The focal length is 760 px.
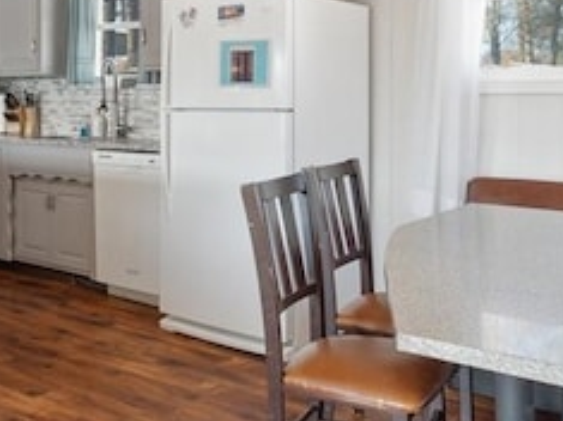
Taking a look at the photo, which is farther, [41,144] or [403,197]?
[41,144]

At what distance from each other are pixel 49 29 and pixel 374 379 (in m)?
4.03

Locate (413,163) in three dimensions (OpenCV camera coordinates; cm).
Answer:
(61, -23, 374)

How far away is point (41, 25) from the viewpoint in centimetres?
507

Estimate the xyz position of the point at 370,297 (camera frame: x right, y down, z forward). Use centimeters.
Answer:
(27, 27, 257)

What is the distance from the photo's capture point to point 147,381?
317 cm

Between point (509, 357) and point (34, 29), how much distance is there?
4.65 meters

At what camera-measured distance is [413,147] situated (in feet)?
12.3

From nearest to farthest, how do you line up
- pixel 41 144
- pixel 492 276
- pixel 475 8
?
pixel 492 276
pixel 475 8
pixel 41 144

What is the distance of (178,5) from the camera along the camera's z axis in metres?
3.60

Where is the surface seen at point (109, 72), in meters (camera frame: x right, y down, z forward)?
(-1.19, -0.95, 5.03)

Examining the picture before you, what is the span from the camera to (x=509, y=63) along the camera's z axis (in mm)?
3646

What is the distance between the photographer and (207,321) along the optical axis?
3661 mm

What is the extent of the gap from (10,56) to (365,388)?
432cm

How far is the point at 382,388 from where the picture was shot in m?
1.87

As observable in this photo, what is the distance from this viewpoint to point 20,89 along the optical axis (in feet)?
18.3

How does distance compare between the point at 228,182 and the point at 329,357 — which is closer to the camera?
the point at 329,357

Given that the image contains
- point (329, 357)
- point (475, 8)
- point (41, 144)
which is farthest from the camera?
point (41, 144)

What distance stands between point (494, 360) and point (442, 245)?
0.82m

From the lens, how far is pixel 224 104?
137 inches

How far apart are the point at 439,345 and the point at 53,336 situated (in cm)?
279

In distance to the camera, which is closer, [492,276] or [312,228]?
[492,276]

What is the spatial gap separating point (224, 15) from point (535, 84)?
4.66ft
